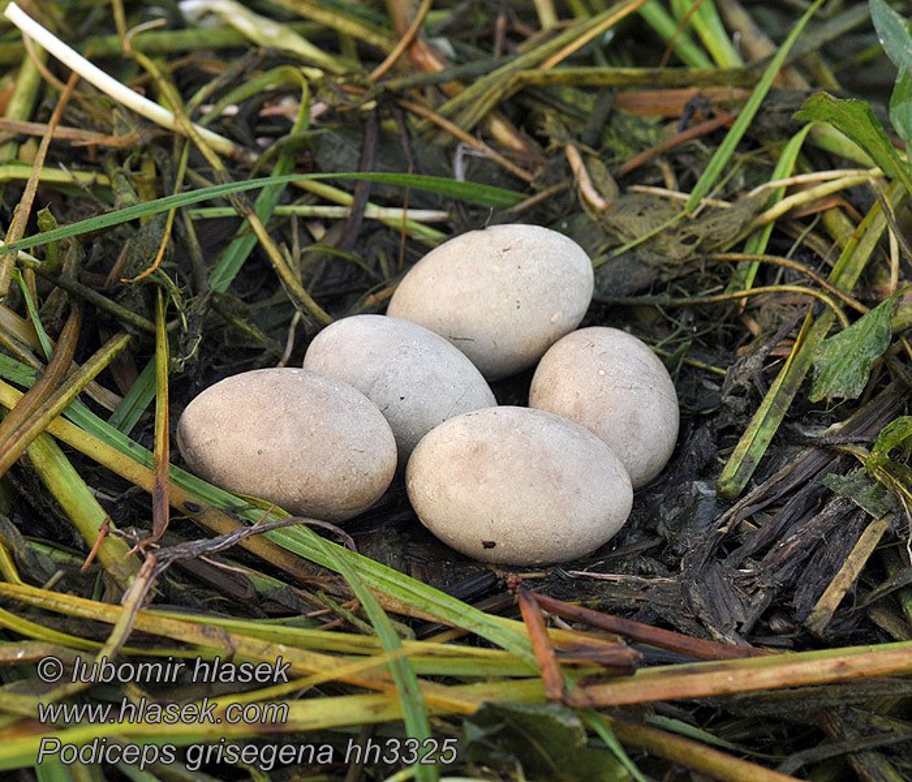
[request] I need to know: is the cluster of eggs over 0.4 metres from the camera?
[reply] no
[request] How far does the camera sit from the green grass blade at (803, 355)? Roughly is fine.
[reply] approx. 0.31 metres
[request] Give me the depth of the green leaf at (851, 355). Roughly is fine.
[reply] approx. 0.29 metres
